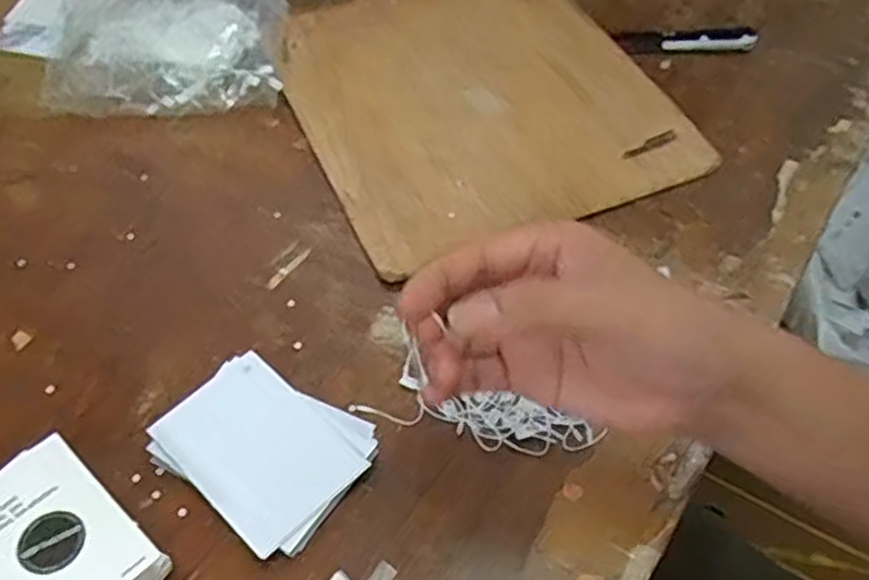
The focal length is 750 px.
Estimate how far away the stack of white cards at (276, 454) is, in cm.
39.8
